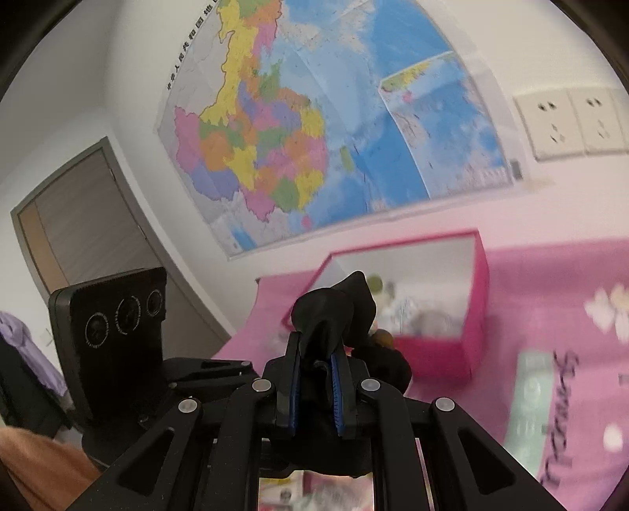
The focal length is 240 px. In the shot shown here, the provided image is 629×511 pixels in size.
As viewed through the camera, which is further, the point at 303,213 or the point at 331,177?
the point at 303,213

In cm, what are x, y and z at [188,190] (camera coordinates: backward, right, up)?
(-76.8, -47.3, 31.2)

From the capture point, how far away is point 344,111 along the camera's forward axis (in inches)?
12.05

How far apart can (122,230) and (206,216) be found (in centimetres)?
86.0

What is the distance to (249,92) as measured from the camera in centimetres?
36.5

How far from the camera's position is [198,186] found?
0.71 metres

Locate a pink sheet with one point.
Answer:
[550,315]

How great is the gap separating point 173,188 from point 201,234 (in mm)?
238

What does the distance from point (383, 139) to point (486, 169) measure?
0.512ft

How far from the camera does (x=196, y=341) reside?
1.40 meters

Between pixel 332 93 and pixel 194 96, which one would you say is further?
pixel 194 96

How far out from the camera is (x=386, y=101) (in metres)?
0.26

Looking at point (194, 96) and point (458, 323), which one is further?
point (194, 96)

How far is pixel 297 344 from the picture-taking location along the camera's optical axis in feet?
0.34

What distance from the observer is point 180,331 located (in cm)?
133.4

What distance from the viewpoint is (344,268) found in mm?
481

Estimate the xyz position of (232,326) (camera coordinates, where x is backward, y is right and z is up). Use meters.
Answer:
(-1.586, -0.587, -0.356)

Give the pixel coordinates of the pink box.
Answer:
(440,354)

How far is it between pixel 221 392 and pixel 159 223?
1.54 metres

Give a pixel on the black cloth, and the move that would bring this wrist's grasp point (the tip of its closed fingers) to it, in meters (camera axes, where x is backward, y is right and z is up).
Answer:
[334, 311], offset (0.015, 0.007, 0.019)
